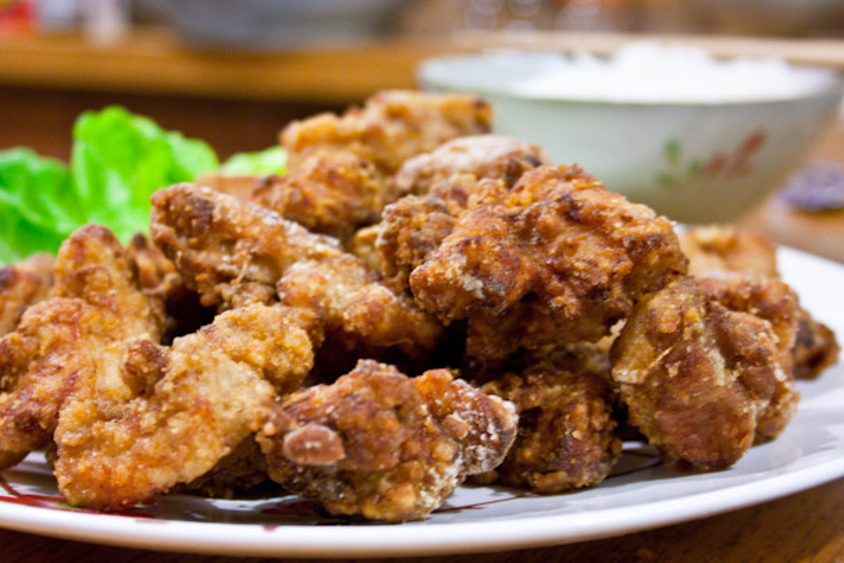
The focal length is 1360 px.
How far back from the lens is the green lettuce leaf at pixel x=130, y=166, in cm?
~49 cm
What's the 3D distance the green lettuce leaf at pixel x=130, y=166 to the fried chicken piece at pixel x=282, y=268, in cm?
~18 cm
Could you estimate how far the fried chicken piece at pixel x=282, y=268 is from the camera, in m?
~0.33 m
